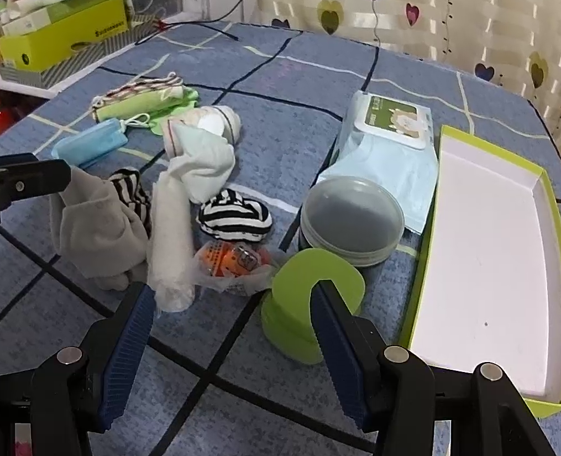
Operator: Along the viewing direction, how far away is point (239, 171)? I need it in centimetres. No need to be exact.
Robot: 32 cm
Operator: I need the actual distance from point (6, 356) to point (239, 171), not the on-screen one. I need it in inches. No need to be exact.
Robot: 10 in
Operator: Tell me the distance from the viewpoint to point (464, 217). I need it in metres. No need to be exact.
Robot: 0.30 m
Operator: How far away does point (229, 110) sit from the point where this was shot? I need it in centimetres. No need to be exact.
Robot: 32 cm
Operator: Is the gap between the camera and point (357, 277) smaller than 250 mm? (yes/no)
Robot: yes
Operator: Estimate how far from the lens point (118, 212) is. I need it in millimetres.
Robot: 202 mm
